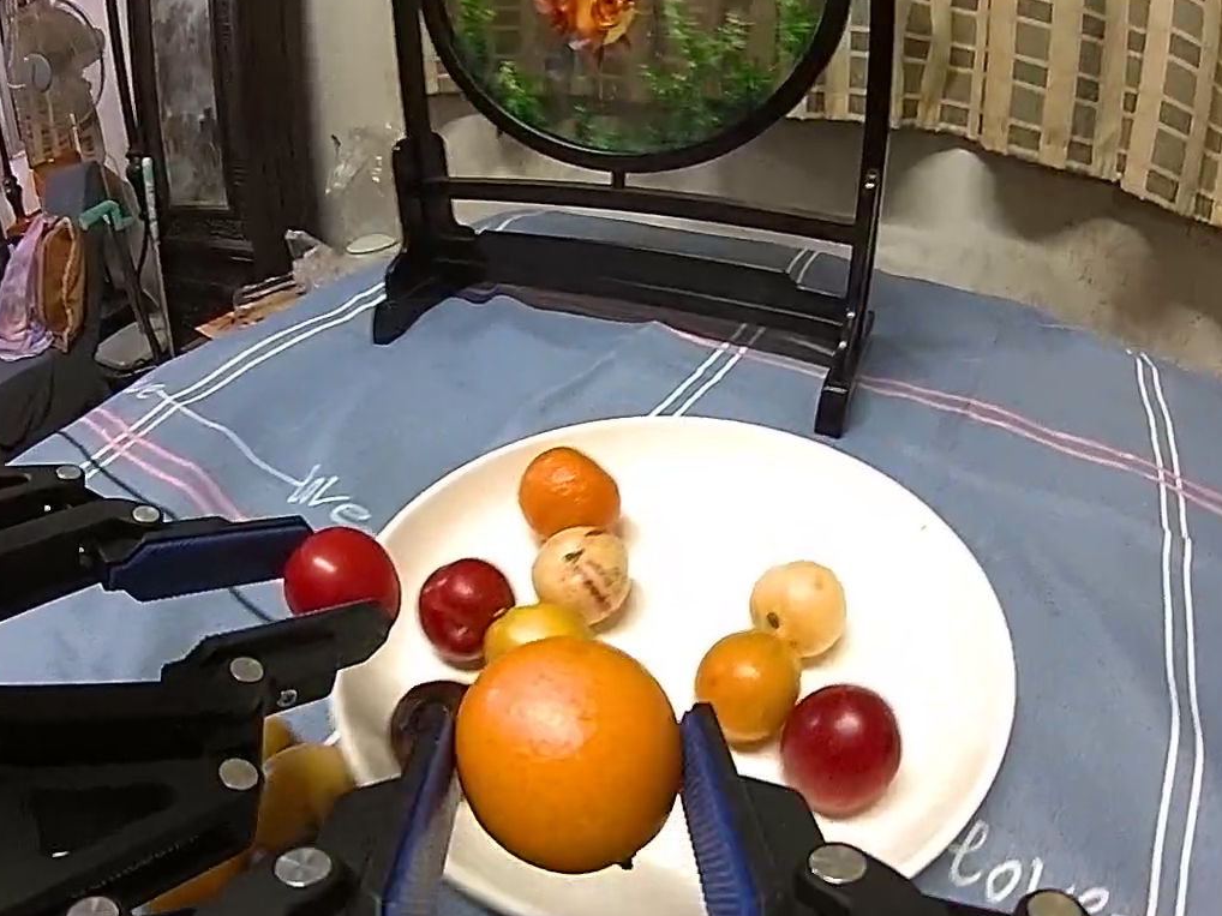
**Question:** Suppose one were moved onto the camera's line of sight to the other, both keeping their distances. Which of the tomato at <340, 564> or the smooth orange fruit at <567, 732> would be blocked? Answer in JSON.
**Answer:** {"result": "the tomato"}

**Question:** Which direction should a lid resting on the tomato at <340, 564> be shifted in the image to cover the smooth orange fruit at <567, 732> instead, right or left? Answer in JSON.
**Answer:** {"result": "right"}

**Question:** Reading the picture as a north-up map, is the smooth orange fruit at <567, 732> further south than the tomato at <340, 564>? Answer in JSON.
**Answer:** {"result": "yes"}

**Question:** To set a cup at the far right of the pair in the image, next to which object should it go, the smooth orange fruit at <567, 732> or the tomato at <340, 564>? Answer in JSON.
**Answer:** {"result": "the smooth orange fruit"}

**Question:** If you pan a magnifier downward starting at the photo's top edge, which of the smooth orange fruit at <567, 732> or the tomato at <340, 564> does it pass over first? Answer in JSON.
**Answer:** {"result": "the tomato"}

